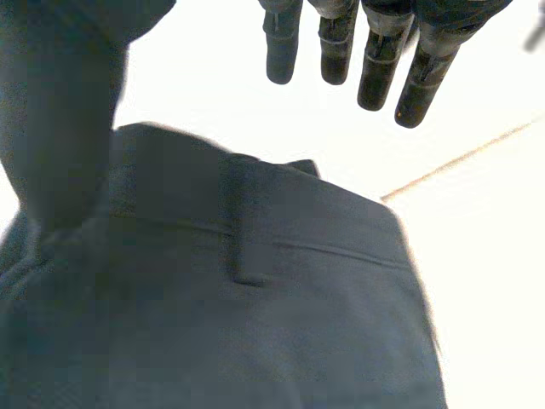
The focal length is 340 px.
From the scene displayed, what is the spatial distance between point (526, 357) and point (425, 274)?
0.217m

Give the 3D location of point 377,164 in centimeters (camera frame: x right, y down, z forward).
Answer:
(26.0, -9.1, 80.6)

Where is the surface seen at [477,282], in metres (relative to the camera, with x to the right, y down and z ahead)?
(0.396, 0.154, 0.634)

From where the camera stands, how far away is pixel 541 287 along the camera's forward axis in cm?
56.5

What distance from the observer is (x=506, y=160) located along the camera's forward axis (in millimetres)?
719

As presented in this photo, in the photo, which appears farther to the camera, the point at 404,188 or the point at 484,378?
the point at 404,188

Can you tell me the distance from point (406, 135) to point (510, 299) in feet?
1.251

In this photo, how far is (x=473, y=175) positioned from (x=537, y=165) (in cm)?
11.7

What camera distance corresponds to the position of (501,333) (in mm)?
570

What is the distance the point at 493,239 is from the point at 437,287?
0.143m

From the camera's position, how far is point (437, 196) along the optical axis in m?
0.787

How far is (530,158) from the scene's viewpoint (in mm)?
687

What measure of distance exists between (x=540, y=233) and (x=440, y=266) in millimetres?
181

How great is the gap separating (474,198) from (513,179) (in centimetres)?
8.0

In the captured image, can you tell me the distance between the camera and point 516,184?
678 millimetres

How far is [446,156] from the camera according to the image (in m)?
0.808

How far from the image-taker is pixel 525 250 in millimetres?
608

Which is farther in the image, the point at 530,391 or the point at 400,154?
the point at 400,154

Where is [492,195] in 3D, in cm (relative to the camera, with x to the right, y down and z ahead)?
(46.9, -1.3, 70.0)

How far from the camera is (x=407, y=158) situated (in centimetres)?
80.3
